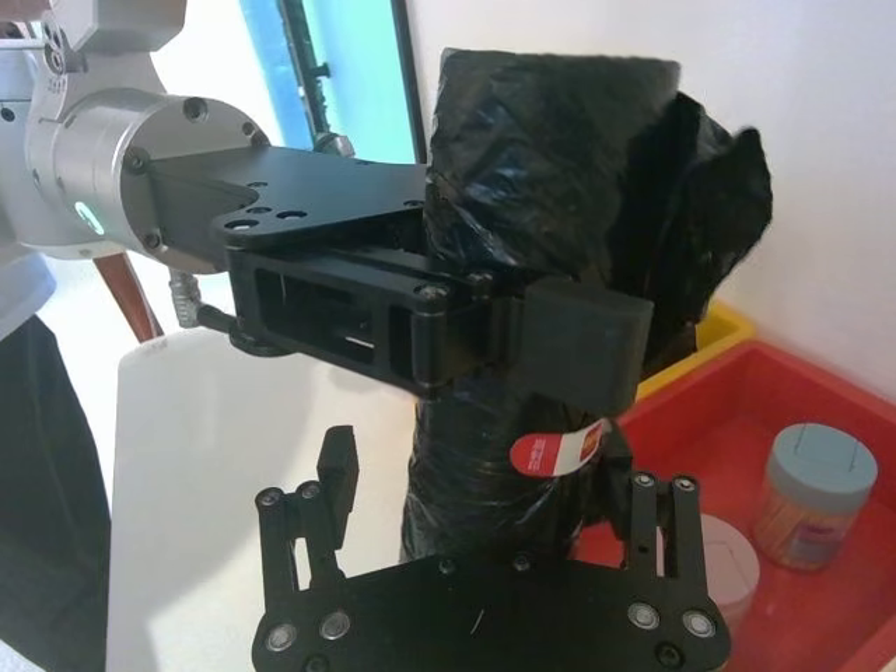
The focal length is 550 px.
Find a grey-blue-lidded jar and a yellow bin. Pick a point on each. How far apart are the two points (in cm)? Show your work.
Grey-blue-lidded jar: at (819, 469), depth: about 29.2 cm
Yellow bin: at (723, 328), depth: about 42.7 cm
Gap across the image: about 7.9 cm
Depth gap = 42.7 - 29.2 = 13.5 cm
Distance = sqrt(gap across the image^2 + depth gap^2) = sqrt(7.9^2 + 13.5^2) = 15.6 cm
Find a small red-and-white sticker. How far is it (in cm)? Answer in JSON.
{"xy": [546, 455], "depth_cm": 11.4}
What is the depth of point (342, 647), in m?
0.098
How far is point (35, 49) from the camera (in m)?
0.195
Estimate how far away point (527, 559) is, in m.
0.113
